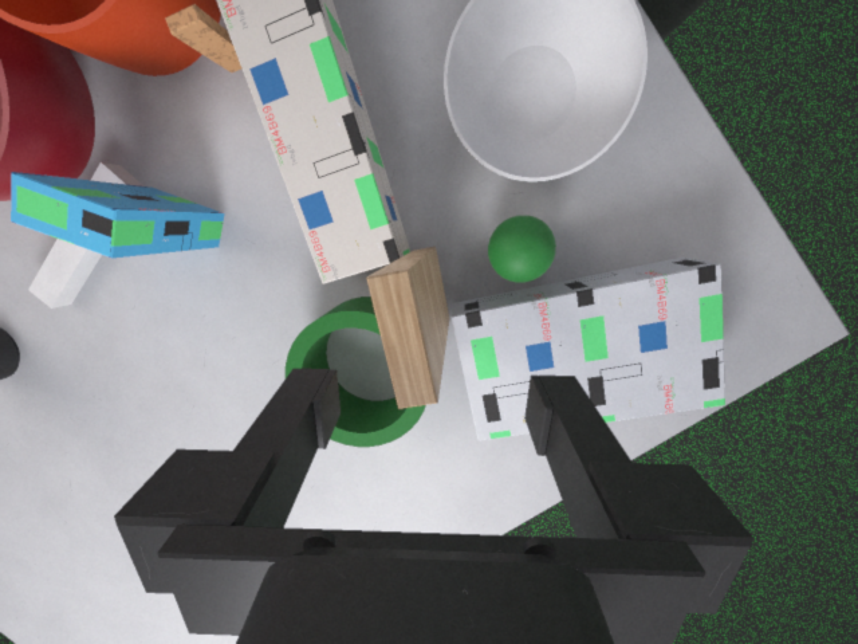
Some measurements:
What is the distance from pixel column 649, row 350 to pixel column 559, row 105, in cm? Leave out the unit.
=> 16.4
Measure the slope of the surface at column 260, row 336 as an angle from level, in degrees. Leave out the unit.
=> 0
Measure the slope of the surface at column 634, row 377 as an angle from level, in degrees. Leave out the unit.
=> 0
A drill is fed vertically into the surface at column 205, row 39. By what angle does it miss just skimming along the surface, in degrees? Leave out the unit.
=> 0
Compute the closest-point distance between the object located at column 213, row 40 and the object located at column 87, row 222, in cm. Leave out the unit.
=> 9.1
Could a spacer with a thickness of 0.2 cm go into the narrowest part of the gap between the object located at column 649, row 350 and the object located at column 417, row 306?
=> yes
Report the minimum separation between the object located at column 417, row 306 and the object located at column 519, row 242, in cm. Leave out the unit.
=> 3.5
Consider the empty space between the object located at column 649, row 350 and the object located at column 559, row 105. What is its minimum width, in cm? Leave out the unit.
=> 6.7
